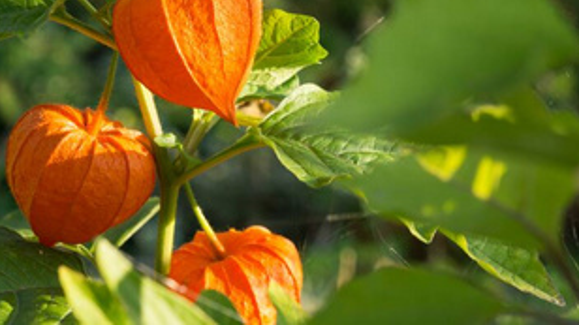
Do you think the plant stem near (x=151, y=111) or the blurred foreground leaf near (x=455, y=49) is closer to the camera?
the blurred foreground leaf
